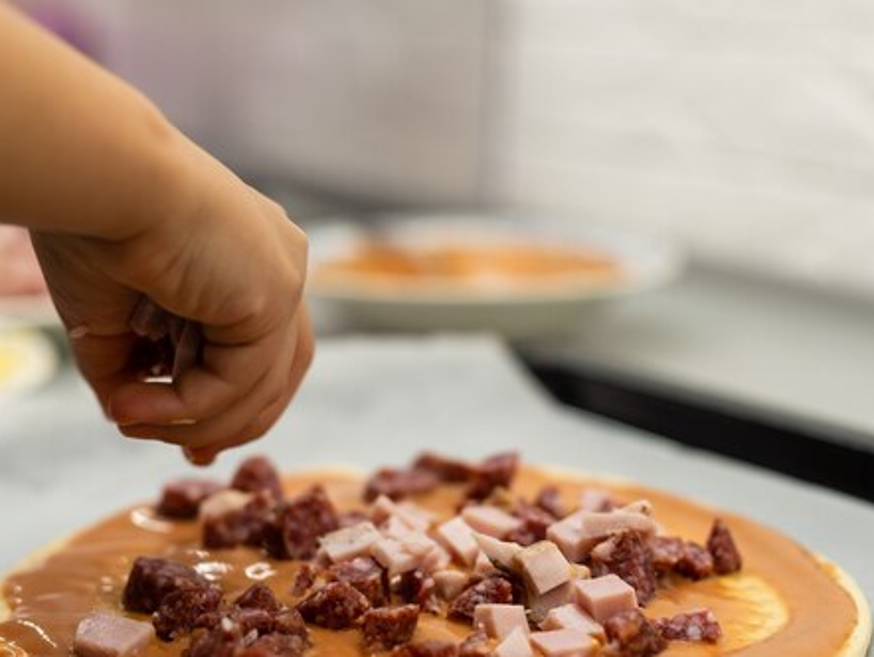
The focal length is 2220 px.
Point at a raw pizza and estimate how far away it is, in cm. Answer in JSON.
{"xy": [418, 636], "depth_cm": 65.4}
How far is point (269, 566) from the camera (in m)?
0.714
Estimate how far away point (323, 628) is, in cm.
66.0
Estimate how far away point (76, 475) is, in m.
0.865
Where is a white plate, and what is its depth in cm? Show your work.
Position in the image: (475, 301)
Edge pixels: (313, 274), (681, 270)
Size in pixels = √((681 − 313)² + (274 − 270)²) = 368 px
Actual size ≈ 16.7 cm
Depth = focal length × actual size / size in pixels = 2220 × 16.7 / 368 = 100.7 cm
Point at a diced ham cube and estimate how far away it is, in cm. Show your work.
Position in the image: (111, 638)
Edge pixels: (74, 640), (153, 634)
Size in pixels = √((153 − 74)² + (640 − 634)²) = 79 px
Actual size ≈ 2.3 cm
Depth = focal length × actual size / size in pixels = 2220 × 2.3 / 79 = 64.6 cm
